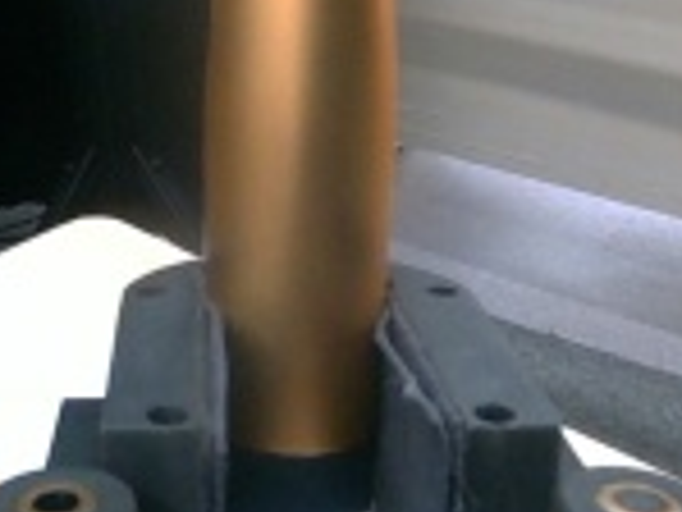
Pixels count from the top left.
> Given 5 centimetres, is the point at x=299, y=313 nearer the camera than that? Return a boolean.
False
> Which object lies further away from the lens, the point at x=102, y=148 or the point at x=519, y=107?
The point at x=519, y=107.
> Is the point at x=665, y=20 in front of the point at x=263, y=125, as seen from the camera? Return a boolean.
False
